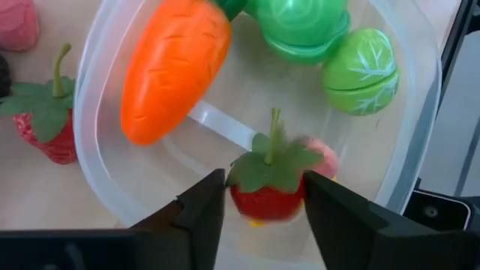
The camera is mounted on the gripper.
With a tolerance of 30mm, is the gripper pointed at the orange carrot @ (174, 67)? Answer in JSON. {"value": false}
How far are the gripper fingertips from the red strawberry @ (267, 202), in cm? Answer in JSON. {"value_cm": 1.7}
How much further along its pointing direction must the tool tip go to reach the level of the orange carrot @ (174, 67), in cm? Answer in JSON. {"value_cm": 0.6}
